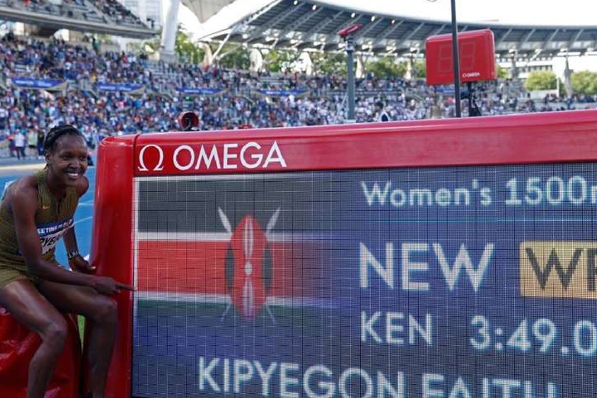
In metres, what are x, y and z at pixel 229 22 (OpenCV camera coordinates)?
(-6.05, -15.37, 62.88)

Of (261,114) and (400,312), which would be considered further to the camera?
(261,114)

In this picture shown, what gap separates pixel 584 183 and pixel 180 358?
6.50 feet

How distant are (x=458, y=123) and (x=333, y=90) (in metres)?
59.1

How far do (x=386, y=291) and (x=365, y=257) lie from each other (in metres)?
0.17

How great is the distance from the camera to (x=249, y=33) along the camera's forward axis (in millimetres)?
63677

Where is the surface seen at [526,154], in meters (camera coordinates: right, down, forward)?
(0.88, -0.17, 2.76)

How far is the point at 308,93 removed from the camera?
59.0 m

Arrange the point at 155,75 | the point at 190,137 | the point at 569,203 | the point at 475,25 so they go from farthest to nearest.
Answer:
the point at 475,25 → the point at 155,75 → the point at 190,137 → the point at 569,203

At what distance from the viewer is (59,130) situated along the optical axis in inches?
141

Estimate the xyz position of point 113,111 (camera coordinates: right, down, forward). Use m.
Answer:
(-10.12, -4.78, 39.66)

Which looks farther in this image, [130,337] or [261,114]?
[261,114]

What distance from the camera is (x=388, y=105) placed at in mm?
58579

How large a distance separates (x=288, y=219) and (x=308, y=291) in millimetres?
326

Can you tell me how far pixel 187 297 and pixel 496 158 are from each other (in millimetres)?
1576

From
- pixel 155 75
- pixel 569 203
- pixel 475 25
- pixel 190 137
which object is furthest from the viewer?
pixel 475 25

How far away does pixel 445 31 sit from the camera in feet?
228

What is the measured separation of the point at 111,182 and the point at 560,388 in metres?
2.28

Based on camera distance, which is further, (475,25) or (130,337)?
(475,25)

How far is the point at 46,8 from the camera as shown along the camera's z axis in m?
46.3

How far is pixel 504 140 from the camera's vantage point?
2.79 meters

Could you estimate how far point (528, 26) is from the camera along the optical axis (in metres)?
67.7

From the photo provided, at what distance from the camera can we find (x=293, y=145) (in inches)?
125
